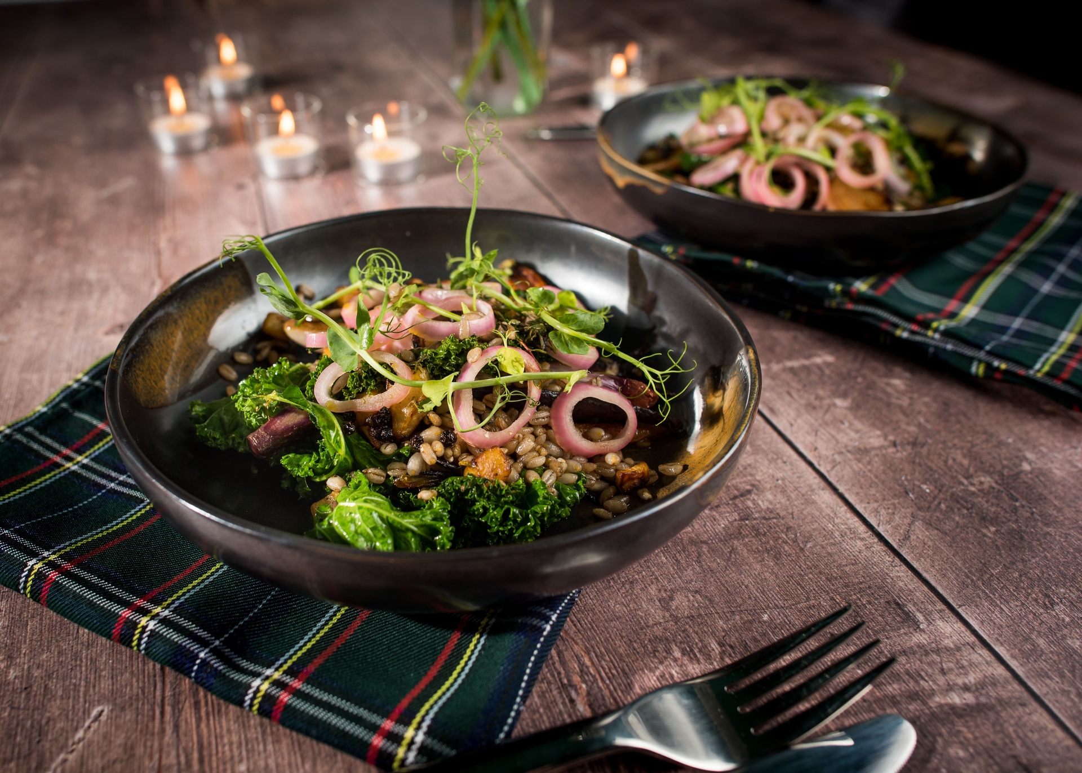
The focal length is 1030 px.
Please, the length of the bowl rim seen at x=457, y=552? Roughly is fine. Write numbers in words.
nineteen centimetres
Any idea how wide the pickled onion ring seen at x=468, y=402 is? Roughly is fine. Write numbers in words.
three centimetres
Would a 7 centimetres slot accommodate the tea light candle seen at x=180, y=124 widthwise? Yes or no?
yes
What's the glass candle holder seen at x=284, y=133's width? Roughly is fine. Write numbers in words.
five centimetres
